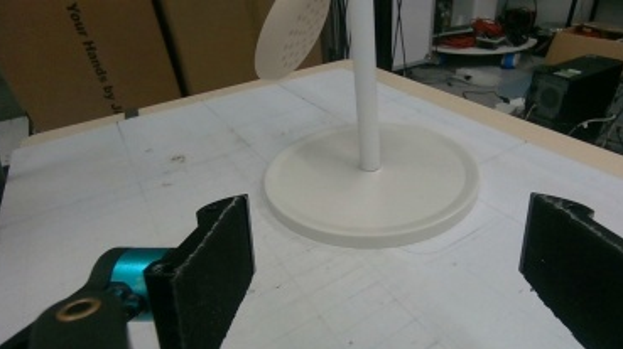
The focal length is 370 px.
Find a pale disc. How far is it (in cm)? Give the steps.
Location: (348, 206)
Endpoints: (264, 186), (478, 186)
Size in the image = 478 - 264 = 214 px
Physical size ≈ 19.6 cm
Distance = focal length × physical size / size in the image = 370 × 19.6 / 214 = 33.9 cm
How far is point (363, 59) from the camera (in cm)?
29.9
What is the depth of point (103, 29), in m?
1.529
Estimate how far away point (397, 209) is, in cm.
30.5
